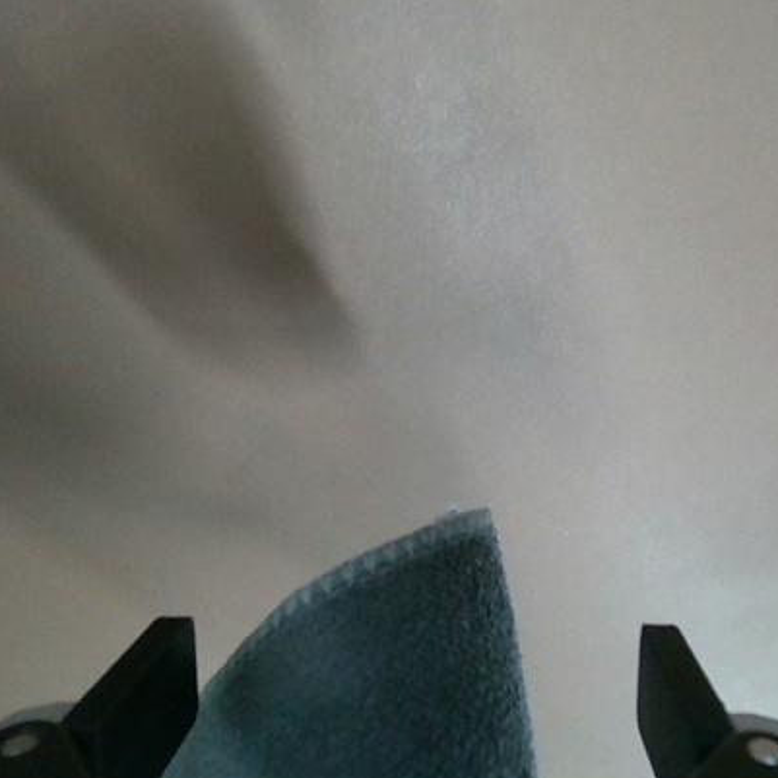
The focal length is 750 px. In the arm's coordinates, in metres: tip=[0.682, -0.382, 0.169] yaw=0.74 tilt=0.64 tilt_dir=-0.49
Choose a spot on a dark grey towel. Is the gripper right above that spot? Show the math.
Dark grey towel: at (367, 713)
Where the gripper would land: (395, 565)
Gap right in the picture ~ -0.013 m
Gap up in the picture ~ -0.013 m
Picture right, in the arm's axes = (cos(yaw), sin(yaw)) = (cos(0.74), sin(0.74)) = (0.738, 0.674)
Picture up, in the arm's axes = (-sin(yaw), cos(yaw)) = (-0.674, 0.738)
Move = gap right * picture right + gap up * picture up = -0.013 * (0.738, 0.674) + (-0.013) * (-0.674, 0.738) = (-0.001, -0.018) m
New position = tip + move = (0.682, -0.382) + (-0.001, -0.018) = (0.681, -0.400) m
Length of the move = sqrt((-0.001)**2 + (-0.018)**2) = 0.018 m
Lined up (within 0.02 m)? 0.018 < 0.02, so yes
